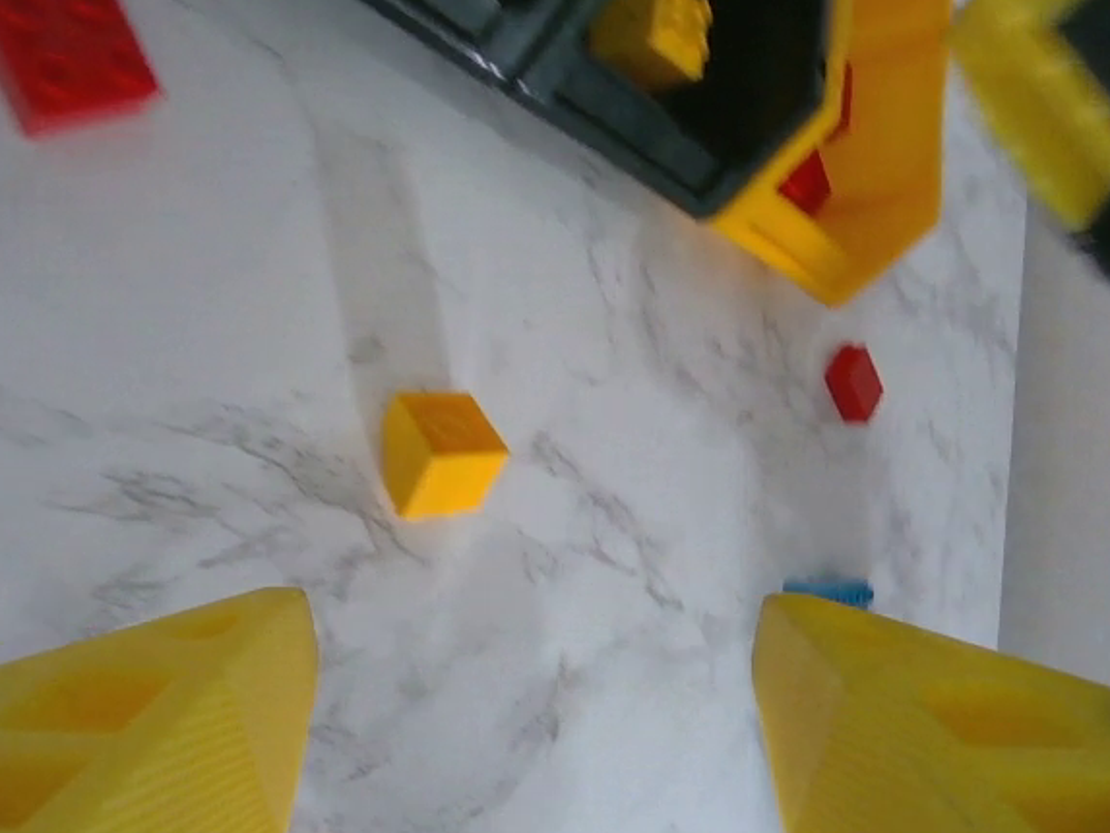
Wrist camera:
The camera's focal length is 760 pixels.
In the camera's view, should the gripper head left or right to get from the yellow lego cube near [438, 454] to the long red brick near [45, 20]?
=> left
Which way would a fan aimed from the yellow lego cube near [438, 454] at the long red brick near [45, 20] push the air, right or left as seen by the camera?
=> left
